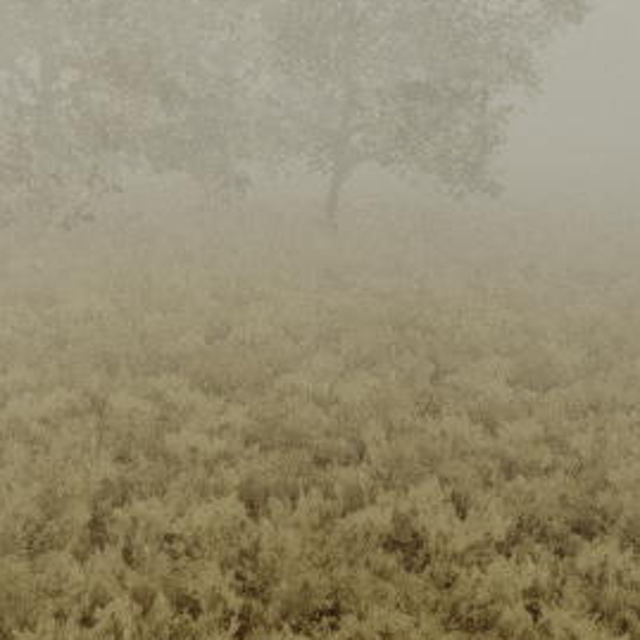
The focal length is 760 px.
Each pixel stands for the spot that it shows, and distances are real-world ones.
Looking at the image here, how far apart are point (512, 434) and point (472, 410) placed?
1232 mm

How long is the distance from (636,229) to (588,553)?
21.5 m

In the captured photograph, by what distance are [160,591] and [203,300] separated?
288 inches

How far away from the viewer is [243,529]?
646 cm

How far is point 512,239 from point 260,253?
280 inches

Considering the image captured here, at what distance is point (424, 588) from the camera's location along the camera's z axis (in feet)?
19.2

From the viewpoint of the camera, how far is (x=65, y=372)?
8.42 meters

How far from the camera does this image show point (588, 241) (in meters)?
22.4

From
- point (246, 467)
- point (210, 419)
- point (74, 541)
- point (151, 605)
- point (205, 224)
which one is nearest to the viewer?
point (151, 605)

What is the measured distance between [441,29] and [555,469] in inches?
487

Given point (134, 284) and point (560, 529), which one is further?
point (134, 284)

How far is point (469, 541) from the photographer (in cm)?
628

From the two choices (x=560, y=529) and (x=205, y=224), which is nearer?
(x=560, y=529)

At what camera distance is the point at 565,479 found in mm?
7587

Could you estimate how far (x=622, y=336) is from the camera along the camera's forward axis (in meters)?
13.1

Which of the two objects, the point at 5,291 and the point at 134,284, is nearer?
the point at 5,291

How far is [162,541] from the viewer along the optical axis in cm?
667

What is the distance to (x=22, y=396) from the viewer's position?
8239 millimetres

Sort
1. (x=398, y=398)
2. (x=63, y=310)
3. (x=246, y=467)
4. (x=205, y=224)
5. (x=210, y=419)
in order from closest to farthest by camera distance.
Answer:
1. (x=246, y=467)
2. (x=210, y=419)
3. (x=398, y=398)
4. (x=63, y=310)
5. (x=205, y=224)

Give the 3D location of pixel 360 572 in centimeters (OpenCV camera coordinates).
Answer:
(30, 185, 555)

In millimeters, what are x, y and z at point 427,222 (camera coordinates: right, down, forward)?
(2967, -2657, 20847)

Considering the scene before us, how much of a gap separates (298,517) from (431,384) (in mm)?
4688

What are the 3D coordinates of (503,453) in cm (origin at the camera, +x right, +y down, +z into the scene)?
(200, 146, 822)
